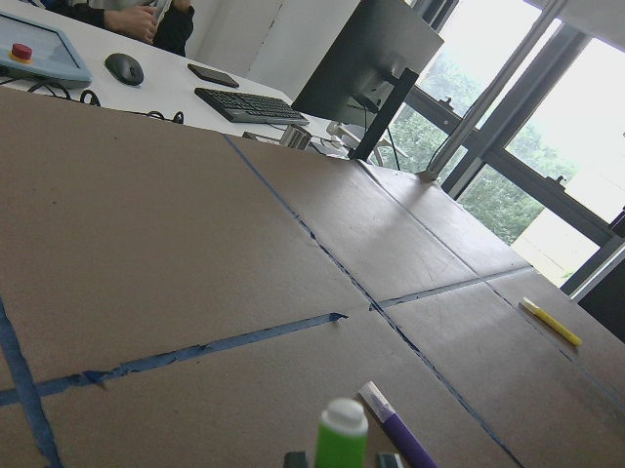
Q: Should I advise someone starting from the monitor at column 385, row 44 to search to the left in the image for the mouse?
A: Yes.
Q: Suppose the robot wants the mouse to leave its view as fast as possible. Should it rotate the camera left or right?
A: Right.
